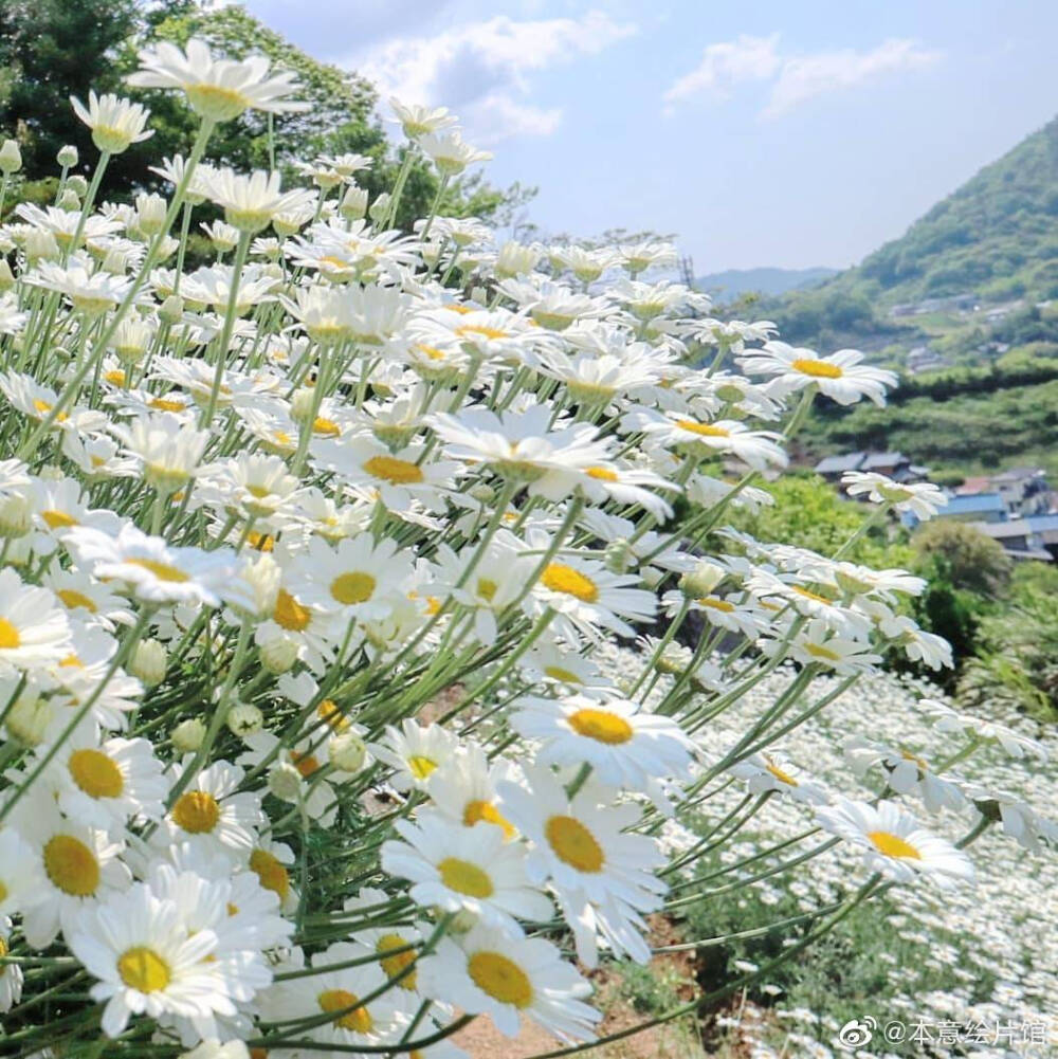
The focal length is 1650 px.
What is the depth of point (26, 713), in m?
0.417
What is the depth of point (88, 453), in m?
0.450
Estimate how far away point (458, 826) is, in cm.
42.0
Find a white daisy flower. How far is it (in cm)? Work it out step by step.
Location: (160, 568)
Endpoints: (65, 543), (249, 591)
Size in the image = sqrt((249 - 65)^2 + (591 - 543)^2) = 190 px
Physical size ≈ 4.8 cm
Distance = focal length * physical size / size in the image = 1650 * 4.8 / 190 = 41.7 cm
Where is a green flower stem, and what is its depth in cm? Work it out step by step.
Location: (126, 304)
Endpoints: (28, 459), (212, 123)
Size in the image = sqrt((212 - 28)^2 + (459 - 123)^2) = 383 px
Physical size ≈ 10.0 cm
Distance = focal length * physical size / size in the image = 1650 * 10.0 / 383 = 43.1 cm
